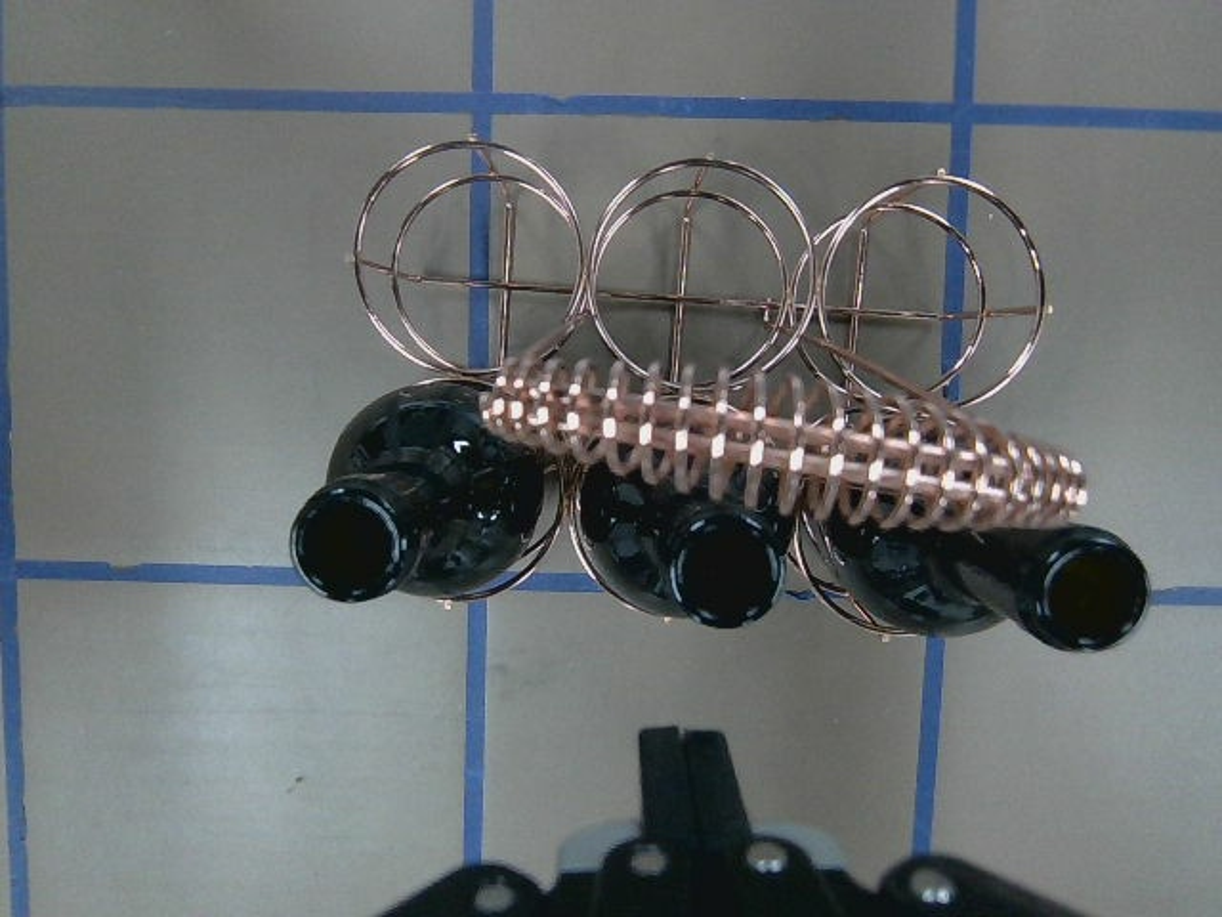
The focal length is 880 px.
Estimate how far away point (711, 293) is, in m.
0.442
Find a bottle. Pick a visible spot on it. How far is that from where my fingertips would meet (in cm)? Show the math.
Where the fingertips would meet: pixel (681, 785), depth ~ 16.0 cm
Bottle: pixel (426, 507), depth ~ 21.4 cm
Ahead = object depth - fingertip depth = 21.4 - 16.0 = 5.4 cm
Right of the fingertips ~ -5.8 cm
Down from the fingertips ~ -4.7 cm
Distance = sqrt(ahead**2 + right**2 + down**2) = sqrt(5.4**2 + (-5.8)**2 + (-4.7)**2) = 9.2 cm
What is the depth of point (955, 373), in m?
0.440
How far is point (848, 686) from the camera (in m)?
0.460
